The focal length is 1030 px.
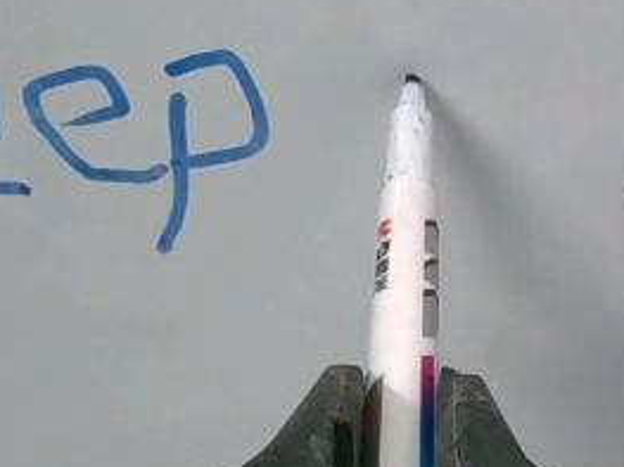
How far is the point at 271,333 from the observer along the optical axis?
9.38 inches

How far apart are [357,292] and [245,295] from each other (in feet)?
0.081

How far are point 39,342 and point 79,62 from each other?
0.241ft

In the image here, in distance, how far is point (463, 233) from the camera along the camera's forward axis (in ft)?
0.722

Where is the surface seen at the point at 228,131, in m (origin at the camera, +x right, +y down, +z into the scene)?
(-0.016, -0.020, 0.207)

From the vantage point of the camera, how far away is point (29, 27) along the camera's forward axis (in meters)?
0.194

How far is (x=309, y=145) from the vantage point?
208 millimetres

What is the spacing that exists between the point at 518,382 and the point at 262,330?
0.064 m

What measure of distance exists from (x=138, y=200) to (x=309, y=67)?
0.154ft

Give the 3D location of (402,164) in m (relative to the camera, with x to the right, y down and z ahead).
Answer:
(0.015, -0.011, 0.172)

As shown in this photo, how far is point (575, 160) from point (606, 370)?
0.063 m

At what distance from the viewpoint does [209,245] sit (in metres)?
0.223

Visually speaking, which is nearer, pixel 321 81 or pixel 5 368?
pixel 321 81

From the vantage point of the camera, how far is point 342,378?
14.6 centimetres

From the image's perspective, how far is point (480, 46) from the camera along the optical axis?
0.635 ft

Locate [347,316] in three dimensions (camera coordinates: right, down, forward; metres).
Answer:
(0.009, 0.019, 0.235)

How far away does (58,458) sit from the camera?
0.868ft

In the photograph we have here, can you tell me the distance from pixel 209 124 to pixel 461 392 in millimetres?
92

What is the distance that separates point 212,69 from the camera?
19.8 centimetres
